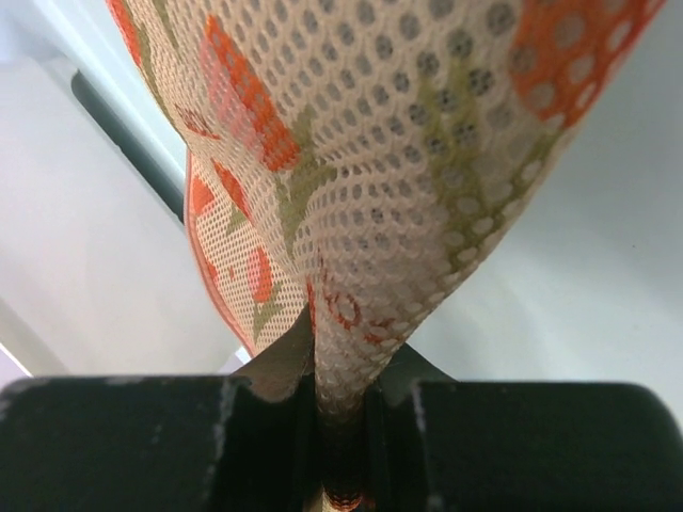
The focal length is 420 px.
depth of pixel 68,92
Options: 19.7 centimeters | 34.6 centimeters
34.6 centimeters
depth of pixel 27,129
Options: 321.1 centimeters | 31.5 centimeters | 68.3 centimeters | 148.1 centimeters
31.5 centimeters
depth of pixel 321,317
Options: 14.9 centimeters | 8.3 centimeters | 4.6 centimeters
8.3 centimeters
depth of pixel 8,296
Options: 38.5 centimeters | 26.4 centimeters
26.4 centimeters
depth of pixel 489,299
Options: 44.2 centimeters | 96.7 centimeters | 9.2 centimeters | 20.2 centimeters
20.2 centimeters
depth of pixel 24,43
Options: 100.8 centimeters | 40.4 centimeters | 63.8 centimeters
40.4 centimeters
